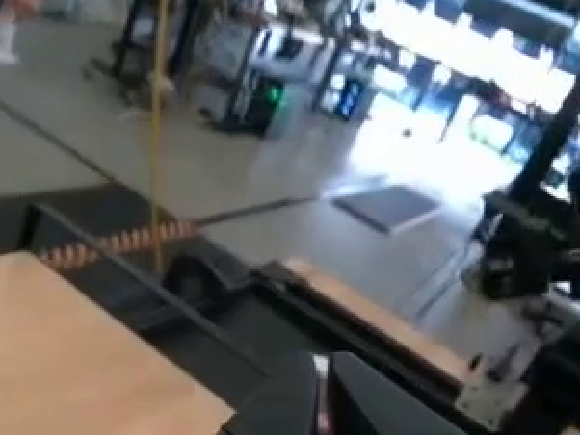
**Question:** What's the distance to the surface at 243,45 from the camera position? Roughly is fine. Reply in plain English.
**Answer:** Its depth is about 16 feet.

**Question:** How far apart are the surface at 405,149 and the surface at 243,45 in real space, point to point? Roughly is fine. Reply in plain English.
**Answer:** Estimated: 5 feet.

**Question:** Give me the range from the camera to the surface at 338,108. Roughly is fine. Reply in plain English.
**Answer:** 18 feet, roughly.

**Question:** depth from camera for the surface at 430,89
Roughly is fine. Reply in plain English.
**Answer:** Roughly 17 feet.

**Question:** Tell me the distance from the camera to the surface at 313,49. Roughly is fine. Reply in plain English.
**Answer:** The camera is 17 feet from the surface at 313,49.

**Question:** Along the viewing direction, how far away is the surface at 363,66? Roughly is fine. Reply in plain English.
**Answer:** Looks like 18 feet.

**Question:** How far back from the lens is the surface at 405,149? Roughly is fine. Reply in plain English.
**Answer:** Around 18 feet.

